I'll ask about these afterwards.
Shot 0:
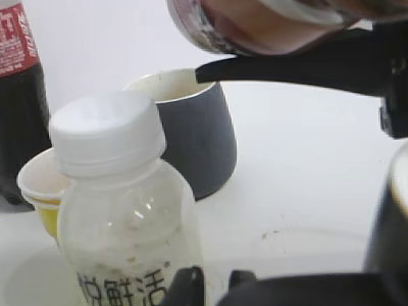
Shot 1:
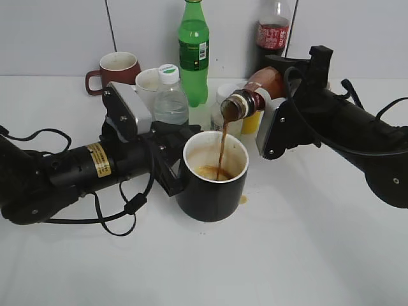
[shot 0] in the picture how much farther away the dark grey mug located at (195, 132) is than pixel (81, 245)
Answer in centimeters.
19.4
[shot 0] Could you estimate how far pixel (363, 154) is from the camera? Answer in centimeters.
42.7
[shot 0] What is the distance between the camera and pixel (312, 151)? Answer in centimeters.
44.6
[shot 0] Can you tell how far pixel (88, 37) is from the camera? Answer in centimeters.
52.7
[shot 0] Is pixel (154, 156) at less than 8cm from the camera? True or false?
False
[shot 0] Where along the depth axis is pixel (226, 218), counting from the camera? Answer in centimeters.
36.8
